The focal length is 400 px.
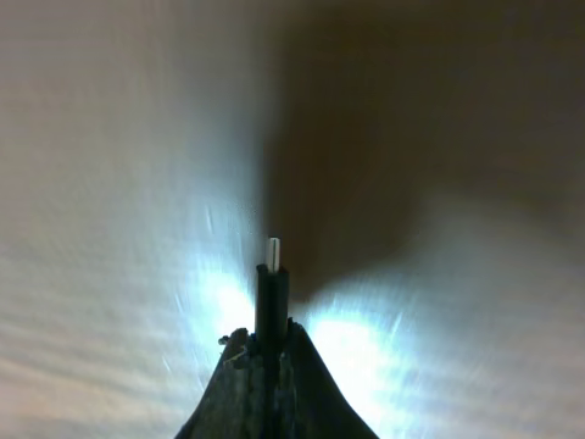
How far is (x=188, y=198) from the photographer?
0.102 metres

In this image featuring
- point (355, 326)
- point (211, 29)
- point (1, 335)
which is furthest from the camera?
point (1, 335)

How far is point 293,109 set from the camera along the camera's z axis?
0.300 feet

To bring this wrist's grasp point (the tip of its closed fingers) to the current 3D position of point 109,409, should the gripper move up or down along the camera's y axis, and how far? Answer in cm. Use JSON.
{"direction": "down", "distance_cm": 3.2}

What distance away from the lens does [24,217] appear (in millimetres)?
111

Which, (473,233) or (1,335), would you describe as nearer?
(473,233)

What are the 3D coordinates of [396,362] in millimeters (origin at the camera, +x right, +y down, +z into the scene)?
(28, 39, 111)

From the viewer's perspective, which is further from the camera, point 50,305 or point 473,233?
point 50,305

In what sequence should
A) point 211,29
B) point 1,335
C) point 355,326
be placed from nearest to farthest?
point 211,29
point 355,326
point 1,335

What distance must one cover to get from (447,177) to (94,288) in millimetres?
103

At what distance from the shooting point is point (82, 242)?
0.365 ft

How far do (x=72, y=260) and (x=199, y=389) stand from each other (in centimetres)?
5.6

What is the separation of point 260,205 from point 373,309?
0.132ft

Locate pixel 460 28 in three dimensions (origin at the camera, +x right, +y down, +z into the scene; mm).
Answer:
(34, -39, 82)

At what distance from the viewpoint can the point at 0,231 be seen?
114 millimetres

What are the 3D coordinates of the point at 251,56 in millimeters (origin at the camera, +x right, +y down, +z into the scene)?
(-9, -37, 88)

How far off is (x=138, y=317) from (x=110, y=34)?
79 millimetres

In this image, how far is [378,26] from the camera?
3.30 inches

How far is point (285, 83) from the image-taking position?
90 mm

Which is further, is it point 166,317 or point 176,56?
point 166,317

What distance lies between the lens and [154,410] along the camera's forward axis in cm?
13.0

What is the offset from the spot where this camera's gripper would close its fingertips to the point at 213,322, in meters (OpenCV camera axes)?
(-0.015, -0.004, 0.020)

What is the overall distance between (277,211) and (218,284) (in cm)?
2.8

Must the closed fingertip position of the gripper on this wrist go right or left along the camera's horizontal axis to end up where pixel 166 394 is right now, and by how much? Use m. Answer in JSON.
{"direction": "left", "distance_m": 0.033}

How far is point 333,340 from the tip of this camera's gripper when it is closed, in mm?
25

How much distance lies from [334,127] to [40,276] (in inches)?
3.94

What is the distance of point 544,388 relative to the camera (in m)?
0.107
